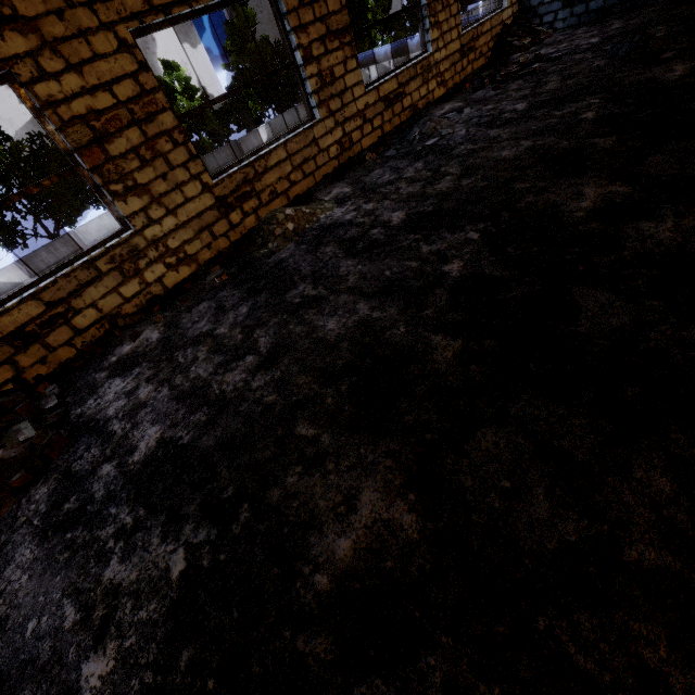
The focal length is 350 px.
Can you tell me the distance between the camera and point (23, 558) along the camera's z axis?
3.02 metres

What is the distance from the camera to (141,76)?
16.7ft

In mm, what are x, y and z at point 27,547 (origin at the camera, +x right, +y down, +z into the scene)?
(-2838, 1778, 3084)

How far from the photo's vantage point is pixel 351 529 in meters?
2.33

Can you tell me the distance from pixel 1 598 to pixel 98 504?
0.86m

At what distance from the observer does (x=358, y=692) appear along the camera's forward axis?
1.76m

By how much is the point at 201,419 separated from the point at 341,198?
198 inches

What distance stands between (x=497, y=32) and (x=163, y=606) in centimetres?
1591

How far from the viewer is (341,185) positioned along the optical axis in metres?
7.27

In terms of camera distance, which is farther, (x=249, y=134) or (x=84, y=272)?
(x=249, y=134)

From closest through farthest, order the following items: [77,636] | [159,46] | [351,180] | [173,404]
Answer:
[77,636]
[173,404]
[351,180]
[159,46]

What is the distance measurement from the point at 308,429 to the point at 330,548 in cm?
99

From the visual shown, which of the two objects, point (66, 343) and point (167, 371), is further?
point (66, 343)

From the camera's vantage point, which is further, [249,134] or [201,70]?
[201,70]

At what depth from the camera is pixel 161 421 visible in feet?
12.2

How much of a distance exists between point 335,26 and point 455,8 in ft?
15.7

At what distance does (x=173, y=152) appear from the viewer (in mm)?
5645

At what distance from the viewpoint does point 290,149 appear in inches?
280

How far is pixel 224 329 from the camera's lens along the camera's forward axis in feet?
15.3

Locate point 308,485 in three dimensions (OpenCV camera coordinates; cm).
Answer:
(-29, 106, 266)

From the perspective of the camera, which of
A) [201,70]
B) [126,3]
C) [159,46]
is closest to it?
[126,3]

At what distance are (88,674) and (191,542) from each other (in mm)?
873

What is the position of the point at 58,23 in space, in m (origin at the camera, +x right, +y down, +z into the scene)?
(-3.62, -4.06, 4.35)
